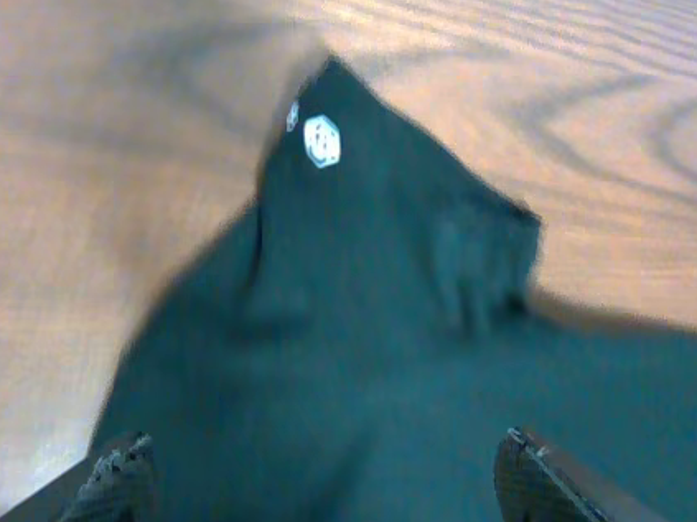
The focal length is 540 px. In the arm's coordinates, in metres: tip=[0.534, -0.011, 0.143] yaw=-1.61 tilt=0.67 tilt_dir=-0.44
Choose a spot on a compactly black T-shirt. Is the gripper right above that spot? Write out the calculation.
Compactly black T-shirt: pixel (345, 354)
Where the gripper would land: (226, 390)
Offset right in the image: about 0.055 m
Offset up in the image: about 0.016 m
Image right, in the arm's axes = (cos(yaw), sin(yaw)) = (cos(-1.61), sin(-1.61)) = (-0.039, -0.999)
Image up, in the arm's axes = (-sin(yaw), cos(yaw)) = (0.999, -0.039)
Move = offset right * image right + offset up * image up = 0.055 * (-0.039, -0.999) + 0.016 * (0.999, -0.039) = (0.014, -0.056) m
Goal = tip + move = (0.534, -0.011) + (0.014, -0.056) = (0.548, -0.067) m
Length of the move = sqrt(0.014^2 + (-0.056)^2) = 0.058 m
Lined up (within 0.02 m)? 0.058 >= 0.02, so no
